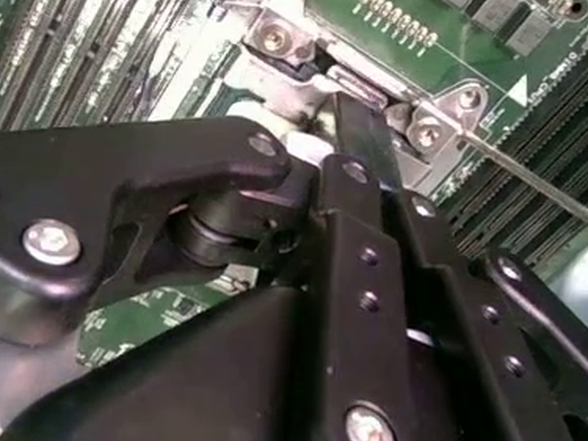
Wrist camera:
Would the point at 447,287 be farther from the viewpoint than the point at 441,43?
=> No.
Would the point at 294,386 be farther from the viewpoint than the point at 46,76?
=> No.
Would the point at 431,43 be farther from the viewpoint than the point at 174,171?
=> Yes.
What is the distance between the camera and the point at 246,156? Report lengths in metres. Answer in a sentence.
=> It's 0.107 metres away.
